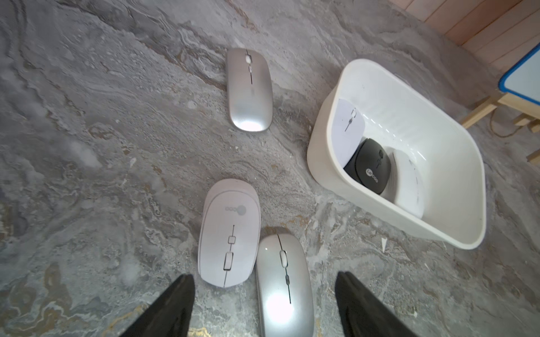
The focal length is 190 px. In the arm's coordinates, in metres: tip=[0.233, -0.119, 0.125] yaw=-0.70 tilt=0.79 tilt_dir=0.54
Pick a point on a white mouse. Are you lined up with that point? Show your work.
White mouse: at (229, 233)
Where the gripper would land, going straight down: (236, 255)
Offset right in the picture ~ -0.007 m
Offset up in the picture ~ 0.019 m
Picture right, in the arm's axes = (cos(yaw), sin(yaw)) = (cos(-0.70), sin(-0.70)) = (0.765, -0.644)
Picture up, in the arm's axes = (-sin(yaw), cos(yaw)) = (0.644, 0.765)
Move = offset right * picture right + offset up * picture up = -0.007 * (0.765, -0.644) + 0.019 * (0.644, 0.765) = (0.007, 0.019) m
New position = tip + move = (0.233, -0.119) + (0.007, 0.019) = (0.240, -0.100) m
Length of the move = sqrt(0.007**2 + 0.019**2) = 0.02025 m
Lined up (within 0.02 m)? 0.02025 >= 0.02, so no
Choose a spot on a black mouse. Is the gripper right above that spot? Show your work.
Black mouse: at (369, 166)
Where the gripper would land, going straight down: (236, 255)
Offset right in the picture ~ 0.166 m
Offset up in the picture ~ 0.093 m
Picture right, in the arm's axes = (cos(yaw), sin(yaw)) = (cos(-0.70), sin(-0.70)) = (0.765, -0.644)
Picture up, in the arm's axes = (-sin(yaw), cos(yaw)) = (0.644, 0.765)
Move = offset right * picture right + offset up * picture up = 0.166 * (0.765, -0.644) + 0.093 * (0.644, 0.765) = (0.187, -0.036) m
New position = tip + move = (0.233, -0.119) + (0.187, -0.036) = (0.420, -0.155) m
Length of the move = sqrt(0.187**2 + (-0.036)**2) = 0.190 m
Lined up (within 0.02 m)? 0.190 >= 0.02, so no
